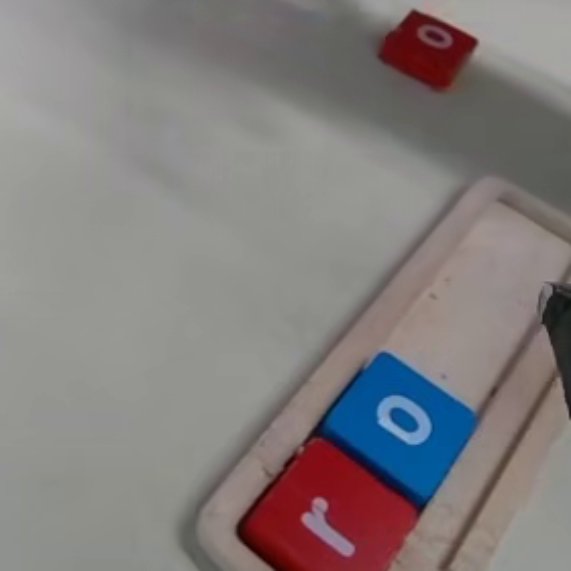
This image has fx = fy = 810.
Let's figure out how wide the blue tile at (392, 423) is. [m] around 0.031 m
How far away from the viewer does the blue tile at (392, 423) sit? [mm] around 200 mm
